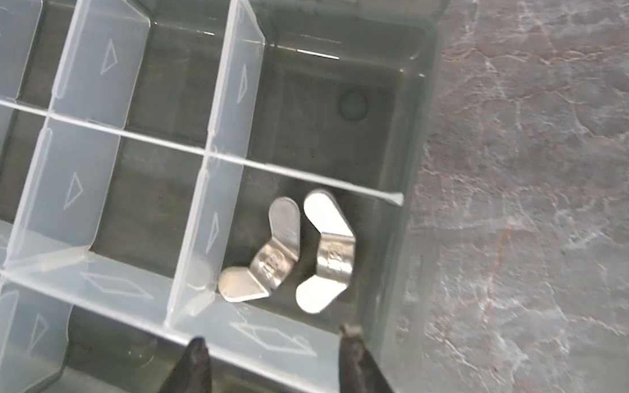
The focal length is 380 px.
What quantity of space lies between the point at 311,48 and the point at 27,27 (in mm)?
169

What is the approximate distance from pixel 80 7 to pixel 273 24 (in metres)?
0.087

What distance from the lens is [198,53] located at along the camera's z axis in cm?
19.7

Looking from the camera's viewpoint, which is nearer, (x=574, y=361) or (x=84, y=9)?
(x=84, y=9)

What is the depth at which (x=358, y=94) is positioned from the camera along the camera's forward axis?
19.3 centimetres

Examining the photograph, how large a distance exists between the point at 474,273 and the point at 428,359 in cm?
4.2

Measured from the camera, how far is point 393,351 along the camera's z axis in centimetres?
19.6

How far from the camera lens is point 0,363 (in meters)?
0.160

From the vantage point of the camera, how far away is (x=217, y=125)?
0.144 meters

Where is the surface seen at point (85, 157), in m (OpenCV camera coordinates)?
(-0.113, -0.018, 0.177)

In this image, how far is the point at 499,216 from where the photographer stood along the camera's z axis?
193mm

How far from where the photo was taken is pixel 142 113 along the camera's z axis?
199 millimetres

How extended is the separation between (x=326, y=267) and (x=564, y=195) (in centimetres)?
11.2

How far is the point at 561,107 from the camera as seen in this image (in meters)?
0.191

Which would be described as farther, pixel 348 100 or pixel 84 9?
pixel 348 100

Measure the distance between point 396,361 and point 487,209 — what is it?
7.8 cm

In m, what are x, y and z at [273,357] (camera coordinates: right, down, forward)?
(-0.016, 0.054, 0.149)

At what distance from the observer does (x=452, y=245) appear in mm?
194

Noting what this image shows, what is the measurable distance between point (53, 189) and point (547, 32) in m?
0.240

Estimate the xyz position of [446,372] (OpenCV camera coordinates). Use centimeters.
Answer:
(5.8, 7.2, 19.5)
